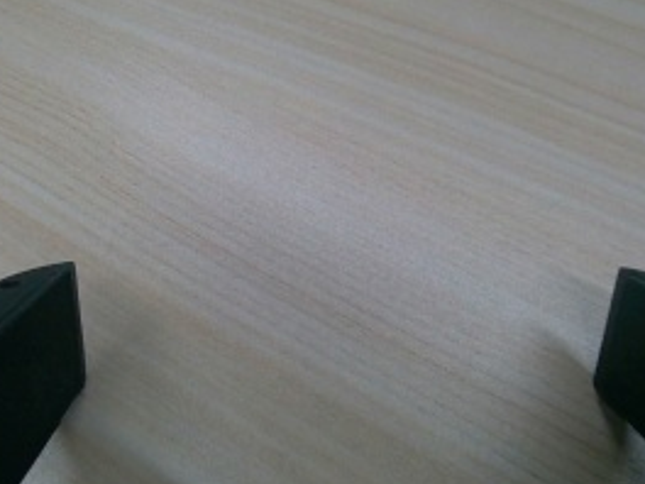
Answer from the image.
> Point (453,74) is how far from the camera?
About 13.5 centimeters
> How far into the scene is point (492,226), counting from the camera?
About 11.7 centimeters
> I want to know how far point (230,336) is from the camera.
About 10.3 centimeters
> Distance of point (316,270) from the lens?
About 11.0 centimeters
